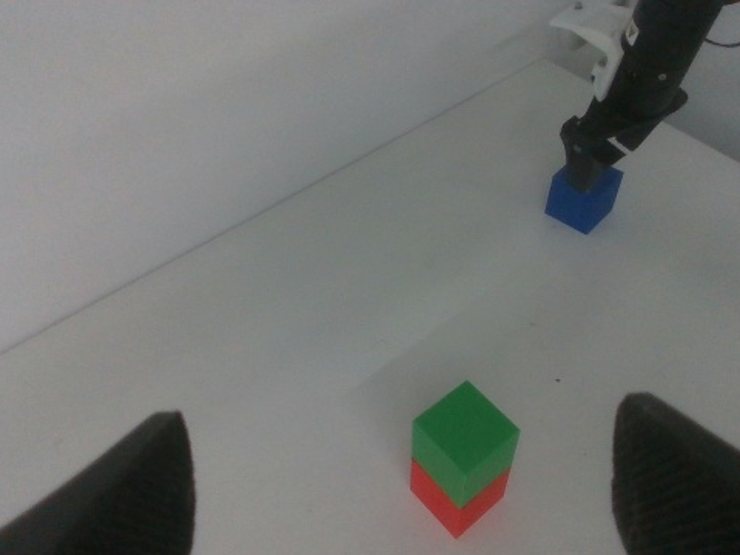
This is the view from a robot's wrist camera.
Determine the left-right offset of the green cube from the fingertips.
A. 4.7 centimetres to the right B. 4.7 centimetres to the left
A. 4.7 centimetres to the right
Along the gripper's pointing direction, would the green cube lie beyond a 62 centimetres advance?
A. No B. Yes
A. No
